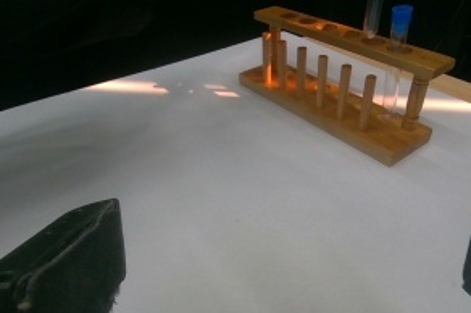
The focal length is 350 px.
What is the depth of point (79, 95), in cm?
46.0
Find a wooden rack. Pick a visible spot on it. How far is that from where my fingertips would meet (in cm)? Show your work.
Where the fingertips would meet: pixel (285, 213), depth ≈ 11.2 cm
Wooden rack: pixel (387, 134), depth ≈ 34.5 cm
Ahead = object depth - fingertip depth = 34.5 - 11.2 = 23.3 cm
Right of the fingertips ≈ 12.0 cm
Down from the fingertips ≈ -6.4 cm
Straight-line distance = √(ahead² + right² + down²) = √(23.3² + 12.0² + (-6.4)²) = 27.0 cm
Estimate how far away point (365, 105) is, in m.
0.331
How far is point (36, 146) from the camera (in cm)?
37.7
